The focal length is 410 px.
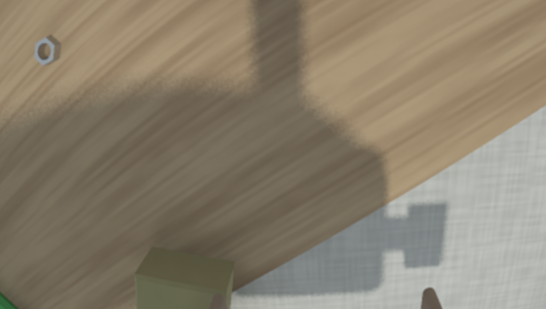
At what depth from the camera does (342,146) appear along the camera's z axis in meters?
0.149

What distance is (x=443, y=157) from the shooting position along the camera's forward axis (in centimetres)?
14.7

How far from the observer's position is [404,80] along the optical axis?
140 millimetres

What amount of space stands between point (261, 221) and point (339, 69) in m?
0.065

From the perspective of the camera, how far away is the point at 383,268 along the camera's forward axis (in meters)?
0.163

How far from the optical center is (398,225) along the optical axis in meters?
0.157

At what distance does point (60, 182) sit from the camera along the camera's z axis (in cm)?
16.1

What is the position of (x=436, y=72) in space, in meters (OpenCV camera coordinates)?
(0.059, -0.031, 0.138)

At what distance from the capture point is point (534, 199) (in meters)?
0.150

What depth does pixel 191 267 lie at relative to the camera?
15.4 centimetres

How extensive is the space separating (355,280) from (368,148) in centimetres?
5.9

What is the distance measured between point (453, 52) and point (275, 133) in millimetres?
72

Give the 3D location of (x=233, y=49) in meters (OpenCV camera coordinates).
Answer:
(-0.014, -0.037, 0.142)
